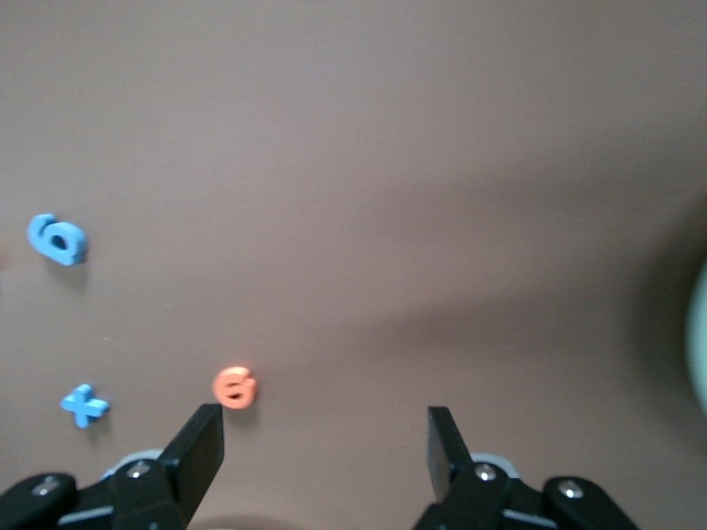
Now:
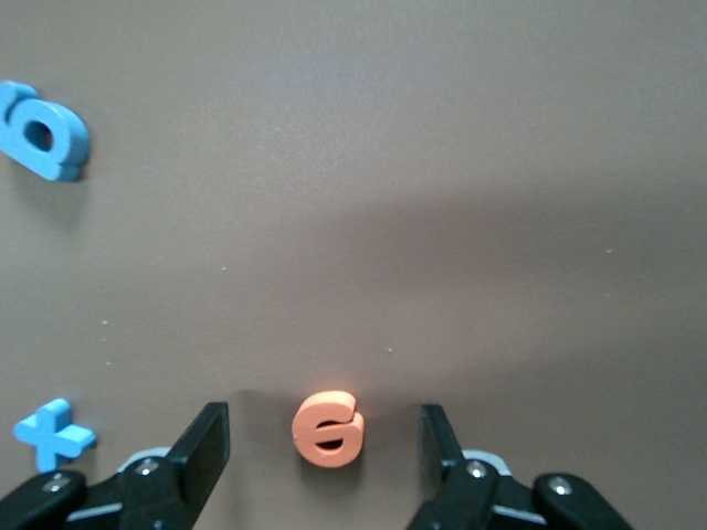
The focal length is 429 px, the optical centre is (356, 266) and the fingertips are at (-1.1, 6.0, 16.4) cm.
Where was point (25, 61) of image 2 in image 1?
[46, 203]
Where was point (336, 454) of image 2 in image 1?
[239, 401]
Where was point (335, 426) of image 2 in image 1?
[236, 386]
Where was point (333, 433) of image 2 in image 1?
[235, 390]
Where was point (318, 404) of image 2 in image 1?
[224, 375]
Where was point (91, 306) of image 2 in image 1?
[97, 331]
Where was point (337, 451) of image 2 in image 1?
[239, 399]
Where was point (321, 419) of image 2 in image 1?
[227, 383]
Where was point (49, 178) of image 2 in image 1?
[66, 264]
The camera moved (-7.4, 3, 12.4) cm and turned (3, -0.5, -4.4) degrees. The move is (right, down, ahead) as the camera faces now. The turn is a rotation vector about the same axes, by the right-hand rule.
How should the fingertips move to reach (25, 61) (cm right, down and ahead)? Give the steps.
Same point in image 1: (46, 203)
Lens distortion: small
With the camera's turn undone = (46, 203) rotated by (-3, 0.5, 4.4) degrees = (59, 203)
Shift in y = 203 - 61 = 142 px
Pixels from centre = 203 - 266 = -63 px
Depth = (focal length * move down - pixels from centre * move ahead) / shift = (429 * 3 - (-63) * 12.4) / 142 = (1287 - (-781.2)) / 142 = 2068.2 / 142 = 14.6 cm
Right of the camera ~ -11.4 cm
Down from the camera ~ -7.1 cm
From the fingertips = (right, down, depth) - fingertips = (-11.4, -7.1, 14.6) - (-1.1, 6.0, 16.4) = (-10.3, -13.1, -1.8) cm
Would closing now pinch that exact spot? no
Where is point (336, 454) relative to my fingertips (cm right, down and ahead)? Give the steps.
Same point in image 1: (239, 401)
Lens distortion: small
With the camera's turn undone = (239, 401) rotated by (-3, 0.5, 4.4) degrees = (230, 416)
Shift in x = 230 - 336 = -106 px
Pixels from centre = 230 - 356 = -126 px
Depth = (focal length * move right - pixels from centre * move ahead) / shift = (429 * (-7.4) - (-126) * 12.4) / (-106) = (-3174.6 - (-1562.4)) / (-106) = -1612.2 / (-106) = 15.2 cm
Right of the camera = (x - centre x) * depth / focal length = (336 - 356) * 15.2 / 429 = -0.7 cm
Down from the camera = (y - centre y) * depth / focal length = (454 - 266) * 15.2 / 429 = 6.7 cm
From the fingertips = (right, down, depth) - fingertips = (-0.7, 6.7, 15.2) - (-1.1, 6.0, 16.4) = (0.4, 0.7, -1.2) cm
Would closing now pinch that exact spot? yes
